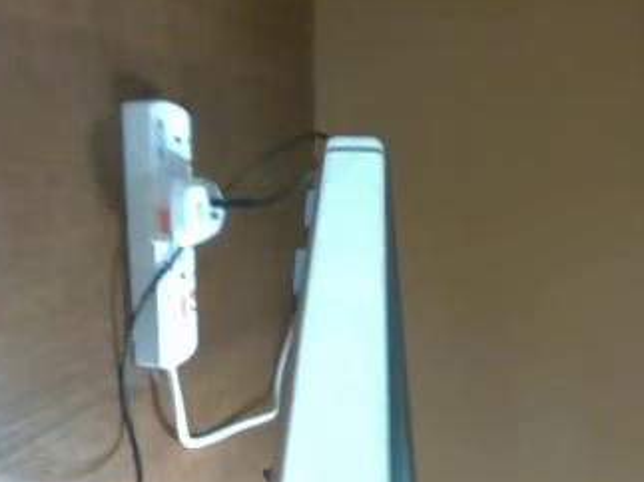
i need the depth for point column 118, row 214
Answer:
approx. 49.8 centimetres
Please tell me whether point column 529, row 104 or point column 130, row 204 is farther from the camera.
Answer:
point column 529, row 104
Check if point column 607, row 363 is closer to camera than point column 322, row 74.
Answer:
yes
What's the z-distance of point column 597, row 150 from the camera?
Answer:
approx. 75.1 centimetres
